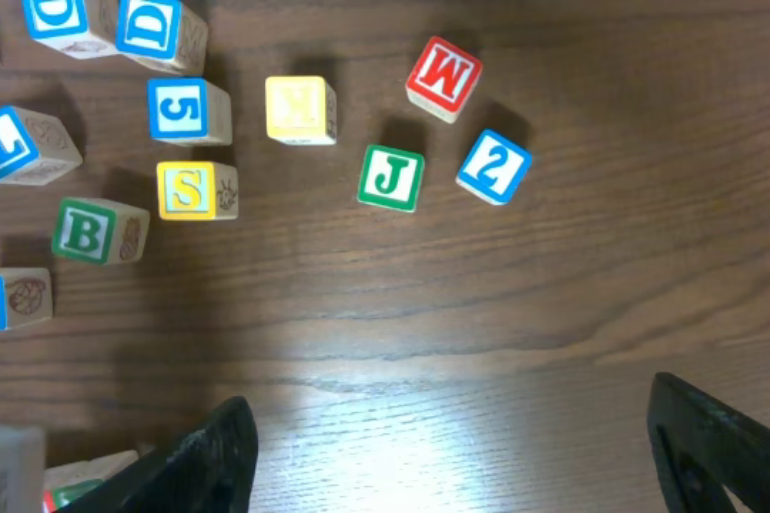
tool tip to the yellow-faced cube at x=300, y=94 (mm): 194
tool-frame move to the K-sided block at x=33, y=156 (mm; positive means right and up and forward): -208, 19, 162
